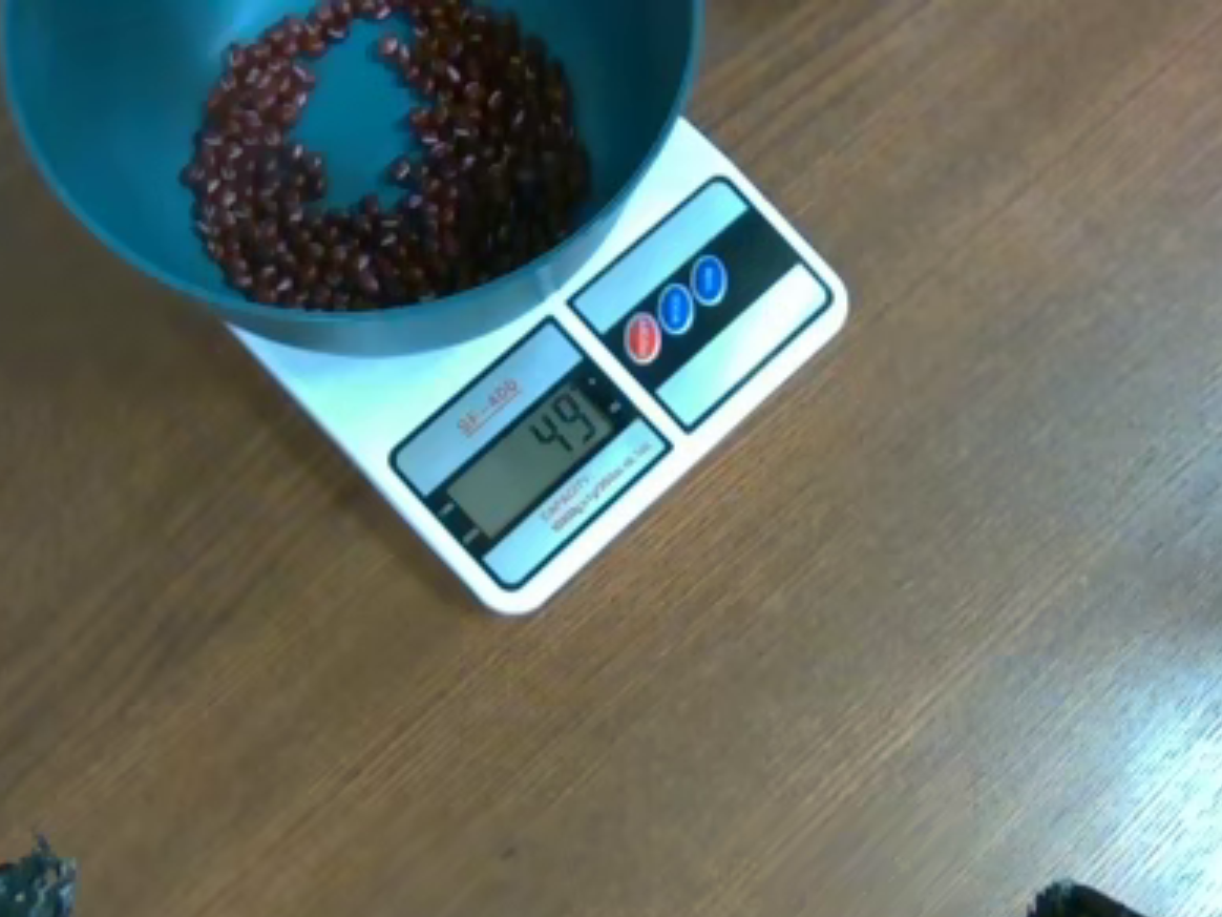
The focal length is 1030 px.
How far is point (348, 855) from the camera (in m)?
0.301
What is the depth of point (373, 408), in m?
0.308
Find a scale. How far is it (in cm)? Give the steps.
Position in the image: (521, 436)
Edges: (373, 481), (726, 157)
Apparent span = sqrt((726 - 373)^2 + (481 - 157)^2) = 479 px
Real span: about 15.4 cm
Distance = focal length * real span / apparent span = 1030 * 15.4 / 479 = 33.1 cm
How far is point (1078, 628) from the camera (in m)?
0.320
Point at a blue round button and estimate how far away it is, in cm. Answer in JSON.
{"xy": [710, 272], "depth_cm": 32.3}
